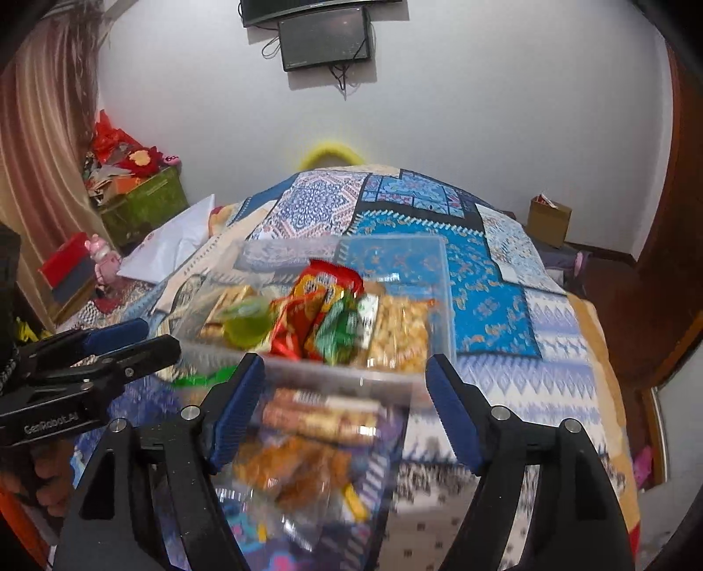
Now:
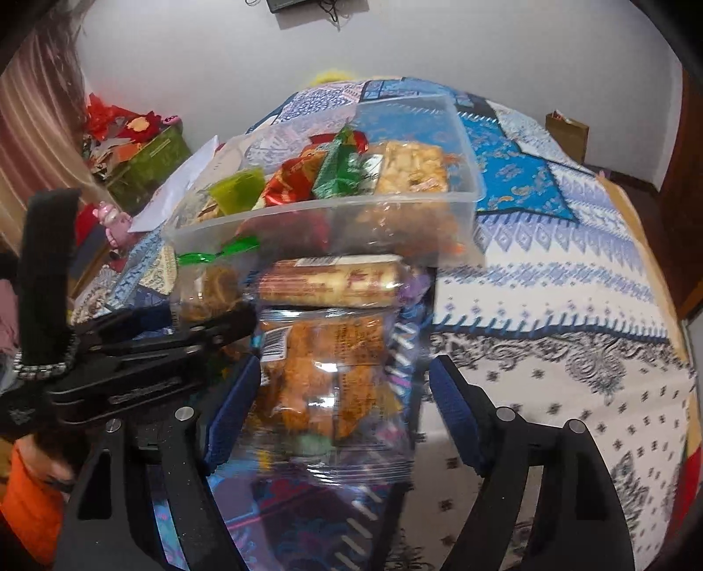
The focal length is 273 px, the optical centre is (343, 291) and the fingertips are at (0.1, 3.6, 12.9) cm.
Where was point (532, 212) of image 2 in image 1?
[498, 354]
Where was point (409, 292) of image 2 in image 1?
[385, 437]
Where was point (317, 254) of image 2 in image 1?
[311, 388]
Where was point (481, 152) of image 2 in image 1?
[464, 284]
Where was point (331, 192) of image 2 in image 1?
[330, 350]
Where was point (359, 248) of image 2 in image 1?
[347, 390]
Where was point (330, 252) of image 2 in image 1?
[323, 390]
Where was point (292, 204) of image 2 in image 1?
[297, 361]
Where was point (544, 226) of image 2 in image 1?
[506, 368]
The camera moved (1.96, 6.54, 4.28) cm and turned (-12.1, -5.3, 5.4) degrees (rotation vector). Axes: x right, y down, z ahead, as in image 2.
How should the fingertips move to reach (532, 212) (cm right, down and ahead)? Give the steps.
Same point in image 1: (498, 354)
Lens distortion: too large to triangulate
Depth: about 18.5 cm
Right of the camera: about 16.1 cm
Down from the camera: about -6.7 cm
From the fingertips = (right, down, depth) - fingertips = (16.1, -6.7, 18.5) - (0.1, 3.6, 12.9) = (16.0, -10.3, 5.6) cm
If I closed now, would that point be between the fingertips? no
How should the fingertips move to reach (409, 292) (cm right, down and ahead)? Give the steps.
Same point in image 1: (385, 437)
Lens distortion: too large to triangulate
Depth: about 16.0 cm
Right of the camera = (x - centre x) * depth / focal length = (409 - 343) * 16.0 / 273 = 3.9 cm
Down from the camera = (y - centre y) * depth / focal length = (292 - 291) * 16.0 / 273 = 0.1 cm
From the fingertips = (right, down, depth) - fingertips = (3.9, 0.1, 16.0) - (0.1, 3.6, 12.9) = (3.8, -3.5, 3.1) cm
If I closed now, would that point be between the fingertips? no
